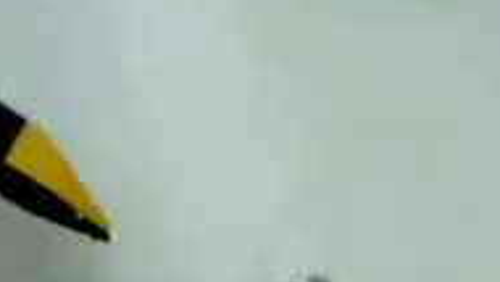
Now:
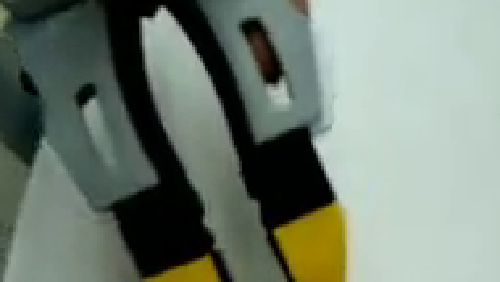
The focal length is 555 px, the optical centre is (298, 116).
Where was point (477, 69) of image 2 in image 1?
[213, 207]
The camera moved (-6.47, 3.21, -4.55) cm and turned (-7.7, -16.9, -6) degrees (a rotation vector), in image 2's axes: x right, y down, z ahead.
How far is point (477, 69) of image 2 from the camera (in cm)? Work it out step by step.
In image 1: (213, 207)
Lens distortion: too large to triangulate
Depth by eye ≈ 28.7 cm
